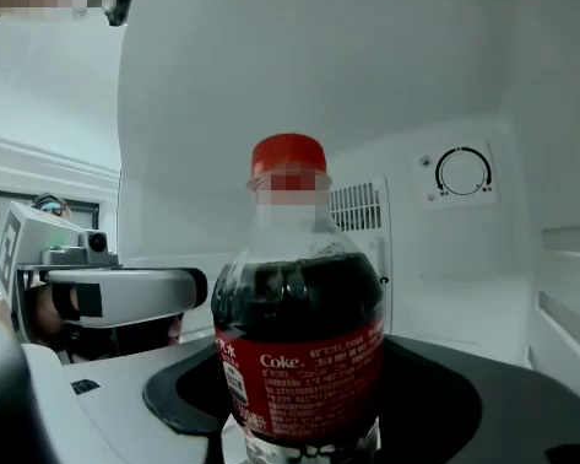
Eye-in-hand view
(1) how far away is the spot at pixel (401, 334) from the spot at pixel (442, 238)
In metres, please. Round it.
Solution: The vector from the spot at pixel (442, 238) to the spot at pixel (401, 334) has a length of 0.10 m.
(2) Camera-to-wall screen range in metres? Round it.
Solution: I can't tell, because I don't see any wall screen.
(3) The thermostat dial — depth in metres? Round it.
Solution: The range from the camera to the thermostat dial is 0.11 m.
